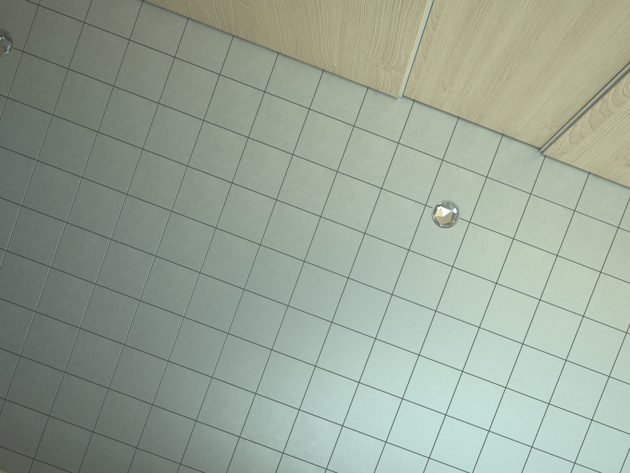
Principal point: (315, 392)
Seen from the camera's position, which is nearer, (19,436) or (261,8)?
(261,8)

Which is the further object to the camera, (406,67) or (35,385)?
(35,385)

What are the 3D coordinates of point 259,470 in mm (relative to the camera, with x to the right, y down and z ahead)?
(-389, 543, 3654)

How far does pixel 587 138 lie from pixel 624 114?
32cm

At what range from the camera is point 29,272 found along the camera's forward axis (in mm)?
3585

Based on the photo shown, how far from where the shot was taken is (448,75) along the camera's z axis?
10.3ft

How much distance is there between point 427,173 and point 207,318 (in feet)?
5.89

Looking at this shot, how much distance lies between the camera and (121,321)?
3.60 m

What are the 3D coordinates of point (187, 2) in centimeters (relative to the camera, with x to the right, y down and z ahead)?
(-81, -249, 333)

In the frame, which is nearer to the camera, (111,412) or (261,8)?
(261,8)

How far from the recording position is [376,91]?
3.54 meters

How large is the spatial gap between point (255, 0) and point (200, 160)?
968 mm

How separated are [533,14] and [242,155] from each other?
1879 millimetres

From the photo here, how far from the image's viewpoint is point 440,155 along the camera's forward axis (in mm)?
3558

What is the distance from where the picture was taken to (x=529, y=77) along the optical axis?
291 cm

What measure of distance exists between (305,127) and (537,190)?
5.38ft

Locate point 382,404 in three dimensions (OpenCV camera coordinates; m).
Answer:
(0.47, 0.08, 3.64)

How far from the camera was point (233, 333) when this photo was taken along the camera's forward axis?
3.61 m

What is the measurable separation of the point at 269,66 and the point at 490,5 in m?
1.56

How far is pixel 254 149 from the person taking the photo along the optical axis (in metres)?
3.55

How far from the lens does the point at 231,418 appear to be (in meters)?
3.64
